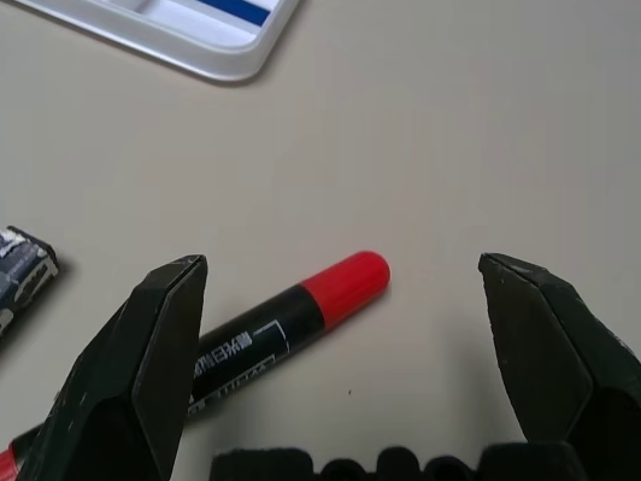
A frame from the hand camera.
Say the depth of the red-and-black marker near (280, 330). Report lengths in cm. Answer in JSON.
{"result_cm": 14.3}

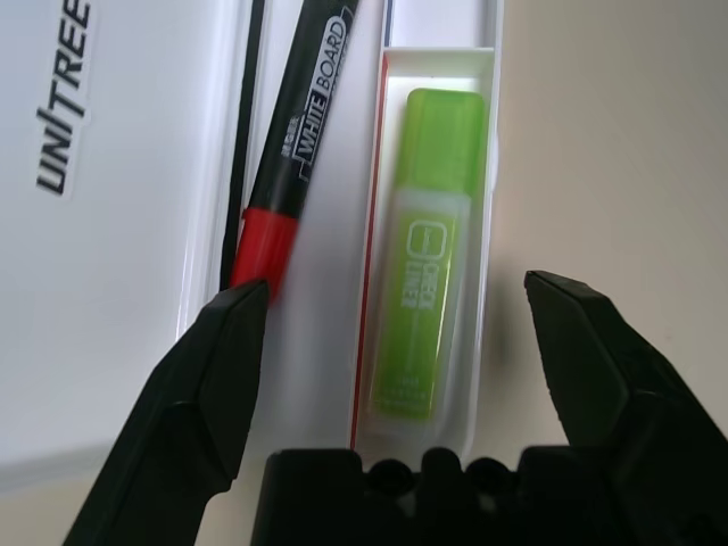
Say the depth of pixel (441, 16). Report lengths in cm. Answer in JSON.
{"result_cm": 16.1}

